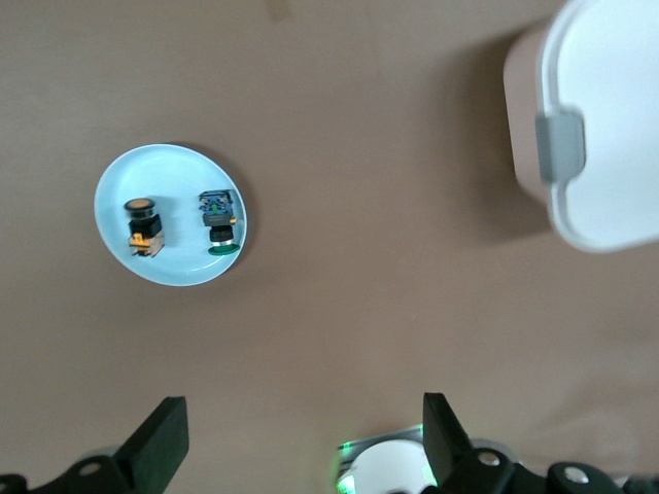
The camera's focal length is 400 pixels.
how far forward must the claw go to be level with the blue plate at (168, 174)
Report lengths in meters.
About 0.337 m
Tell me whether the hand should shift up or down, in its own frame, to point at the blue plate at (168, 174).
Up
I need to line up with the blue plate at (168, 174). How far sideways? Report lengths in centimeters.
Left by 19.2 cm
